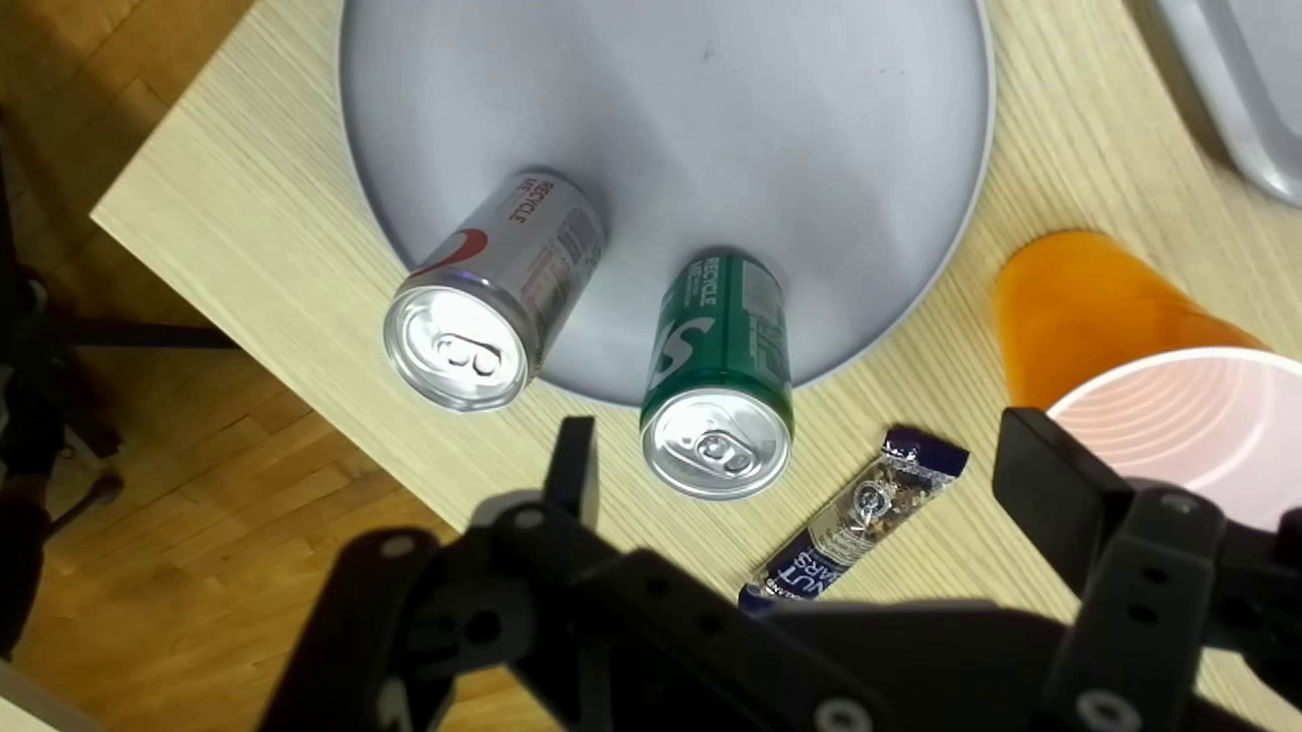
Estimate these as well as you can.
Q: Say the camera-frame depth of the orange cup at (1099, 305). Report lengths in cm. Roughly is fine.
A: Approx. 26 centimeters
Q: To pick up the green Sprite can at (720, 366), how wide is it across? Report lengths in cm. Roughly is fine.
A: Approx. 5 centimeters
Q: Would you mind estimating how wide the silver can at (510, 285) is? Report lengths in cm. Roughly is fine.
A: Approx. 5 centimeters
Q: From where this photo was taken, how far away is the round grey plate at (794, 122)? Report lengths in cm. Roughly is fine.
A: Approx. 30 centimeters
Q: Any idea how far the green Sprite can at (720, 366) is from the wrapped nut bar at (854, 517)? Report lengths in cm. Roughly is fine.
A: Approx. 18 centimeters
